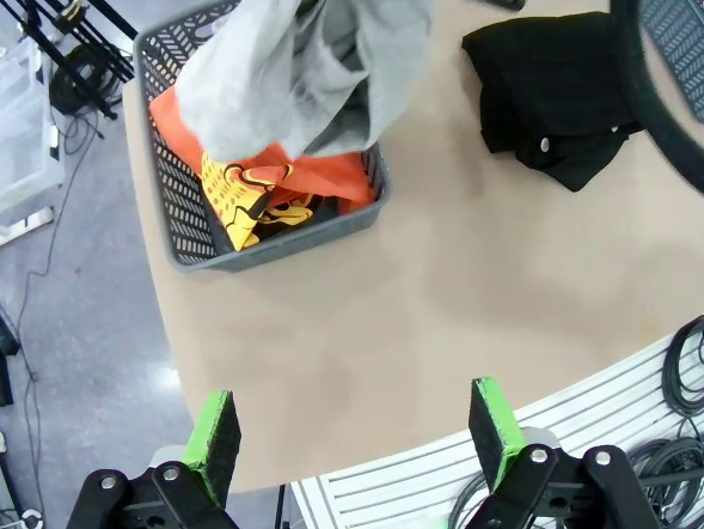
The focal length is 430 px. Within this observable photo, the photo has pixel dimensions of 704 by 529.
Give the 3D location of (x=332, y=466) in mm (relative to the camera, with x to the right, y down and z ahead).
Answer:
(-23, 246, 488)

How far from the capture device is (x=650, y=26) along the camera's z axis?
51.5 centimetres

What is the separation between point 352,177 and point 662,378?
65.2cm

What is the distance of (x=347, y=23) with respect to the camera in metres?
0.211

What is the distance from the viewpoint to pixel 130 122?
1.787 ft

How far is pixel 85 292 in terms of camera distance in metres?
1.444

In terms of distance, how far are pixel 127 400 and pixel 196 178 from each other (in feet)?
4.058

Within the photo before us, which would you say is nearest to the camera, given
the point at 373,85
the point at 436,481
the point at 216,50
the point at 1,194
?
the point at 216,50

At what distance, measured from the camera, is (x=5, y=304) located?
1461 mm

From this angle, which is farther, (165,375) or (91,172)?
(91,172)

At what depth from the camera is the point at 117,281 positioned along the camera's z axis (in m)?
1.442

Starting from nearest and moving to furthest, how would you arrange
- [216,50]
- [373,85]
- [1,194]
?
[216,50] < [373,85] < [1,194]

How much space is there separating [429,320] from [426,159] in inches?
7.69

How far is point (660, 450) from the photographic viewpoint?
1.861 ft

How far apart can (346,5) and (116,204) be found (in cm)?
155.8

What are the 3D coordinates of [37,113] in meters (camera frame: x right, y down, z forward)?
(-1.382, -0.660, 1.456)

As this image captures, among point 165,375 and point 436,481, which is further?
point 165,375

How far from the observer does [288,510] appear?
1.324m

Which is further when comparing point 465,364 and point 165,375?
point 165,375

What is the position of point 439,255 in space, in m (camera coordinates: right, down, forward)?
(0.104, -0.011, 0.506)

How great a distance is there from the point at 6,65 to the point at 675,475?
2.835 m

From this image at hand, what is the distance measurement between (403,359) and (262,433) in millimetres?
196

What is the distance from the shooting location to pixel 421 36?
0.218 meters
